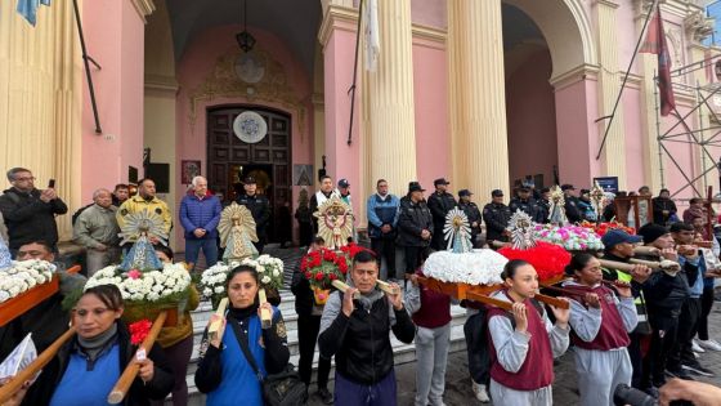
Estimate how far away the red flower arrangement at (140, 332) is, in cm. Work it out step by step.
Edges: (139, 320), (139, 344)
Physical span ≈ 15.9 cm
Apparent span = 344 - 320 = 24 px
Focal length ≈ 370 px
Distance from the camera = focal length × physical span / apparent span = 370 × 15.9 / 24 = 245.1 cm
